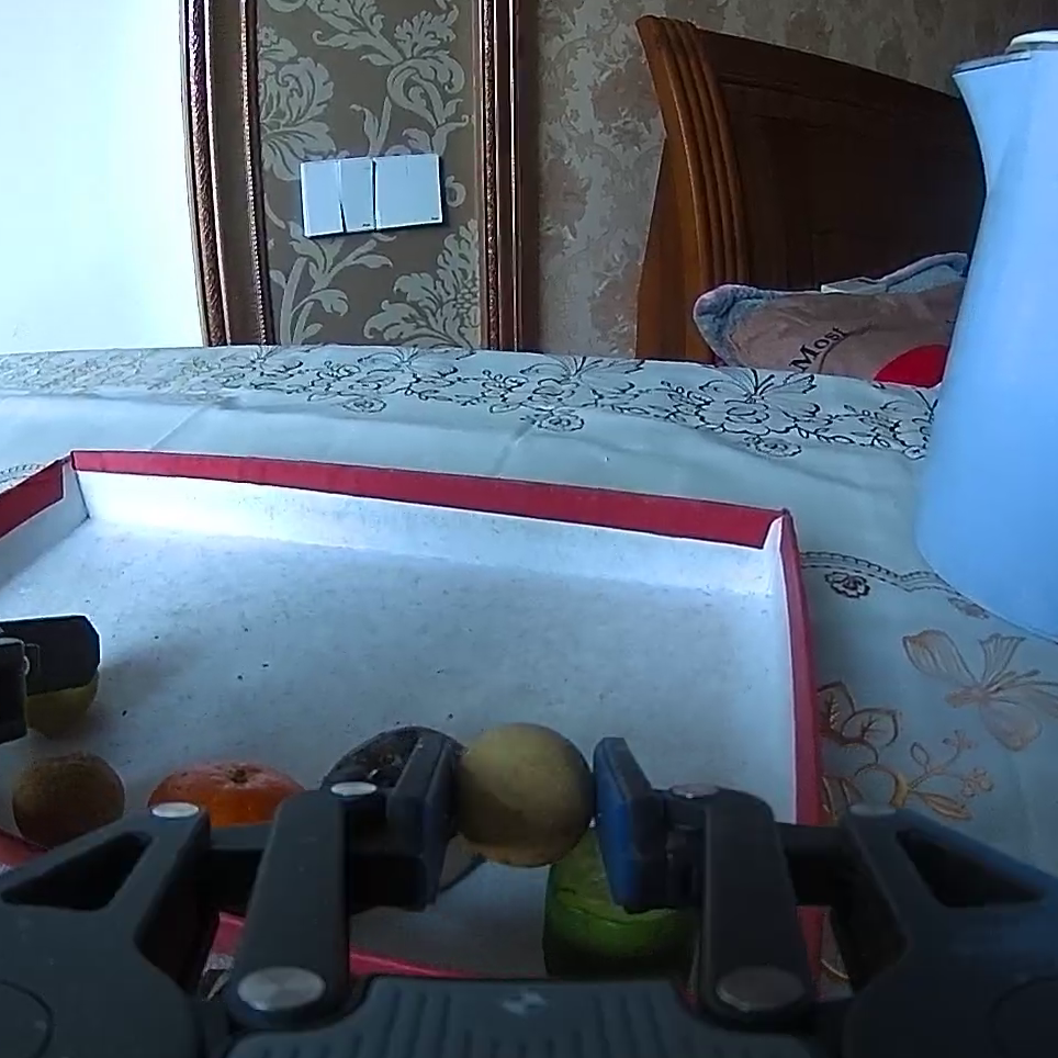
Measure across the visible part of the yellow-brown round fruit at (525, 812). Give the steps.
Physical span ≈ 2.4 cm
Edges: (525, 724), (525, 865)
Apparent span = 865 - 724 = 141 px
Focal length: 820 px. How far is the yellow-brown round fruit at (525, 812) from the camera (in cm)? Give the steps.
Distance = focal length × physical span / apparent span = 820 × 2.4 / 141 = 14.0 cm
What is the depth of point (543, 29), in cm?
95.1
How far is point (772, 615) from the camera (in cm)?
27.3
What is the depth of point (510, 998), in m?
0.06
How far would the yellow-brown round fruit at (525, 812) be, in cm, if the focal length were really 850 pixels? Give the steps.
Distance = focal length × physical span / apparent span = 850 × 2.4 / 141 = 14.5 cm
